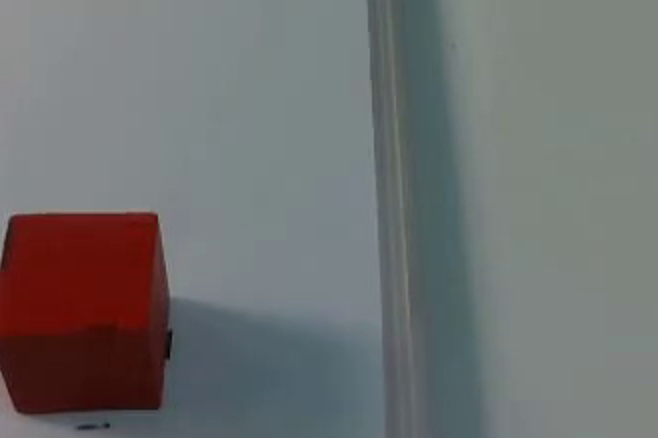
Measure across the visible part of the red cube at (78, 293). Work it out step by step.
Real span ≈ 6.6 cm
Edge pixels: (77, 215), (81, 411)
Span in pixels = √((81 − 77)² + (411 − 215)²) = 196 px
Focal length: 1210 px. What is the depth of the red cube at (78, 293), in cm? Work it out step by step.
Depth = focal length × real span ÷ span in pixels = 1210 × 6.6 ÷ 196 = 40.7 cm
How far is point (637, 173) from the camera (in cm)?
50.8
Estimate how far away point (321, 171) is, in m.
0.497
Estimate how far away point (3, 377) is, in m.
0.399
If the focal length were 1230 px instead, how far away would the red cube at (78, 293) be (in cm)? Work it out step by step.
Depth = focal length × real span ÷ span in pixels = 1230 × 6.6 ÷ 196 = 41.4 cm
